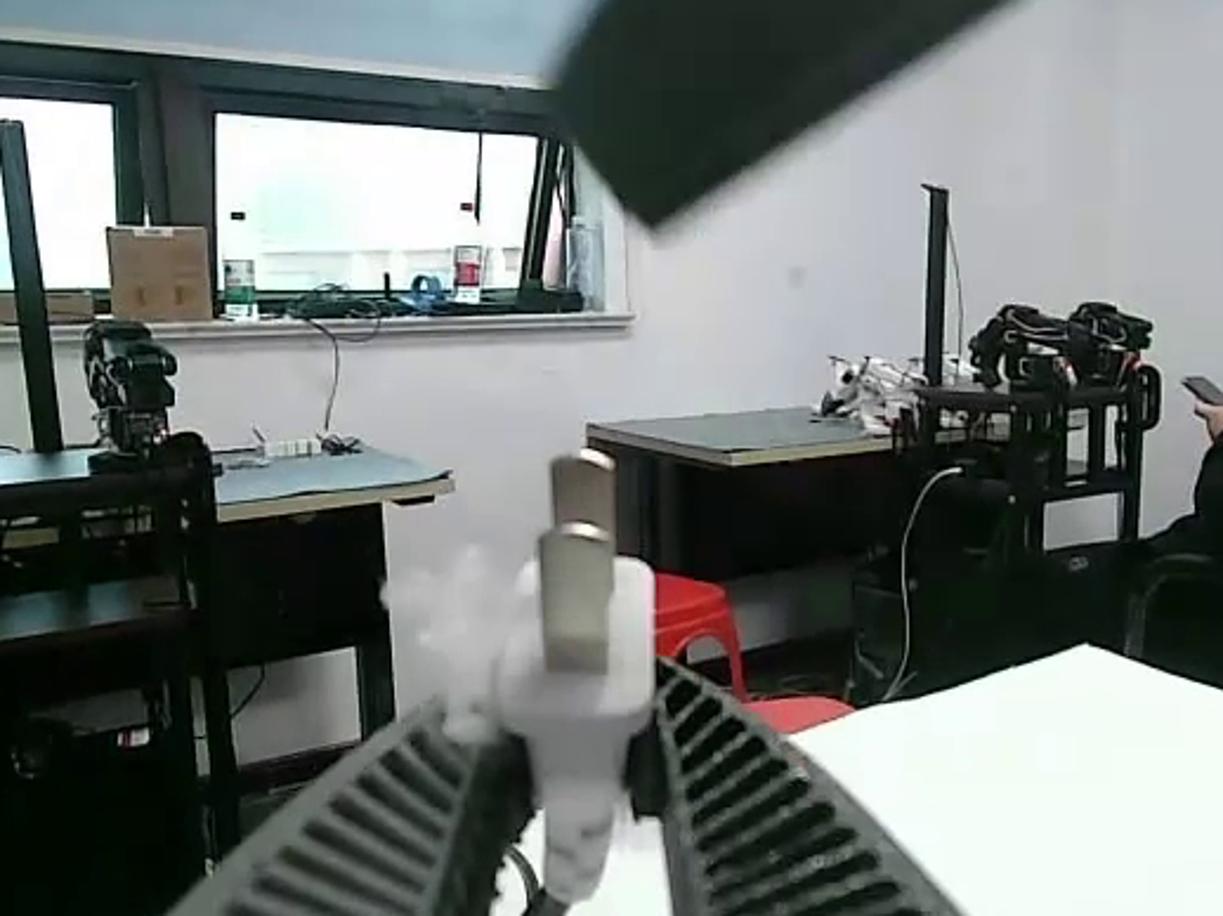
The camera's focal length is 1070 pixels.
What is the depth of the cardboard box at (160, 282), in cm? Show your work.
True span ≈ 13.3 cm
Opposite edges: (160, 227), (160, 322)
Span in pixels = 322 - 227 = 95 px
Distance = focal length * true span / span in pixels = 1070 * 13.3 / 95 = 149.8 cm
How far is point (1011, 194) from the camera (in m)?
2.190
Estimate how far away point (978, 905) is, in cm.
39.8
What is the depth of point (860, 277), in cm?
208.3
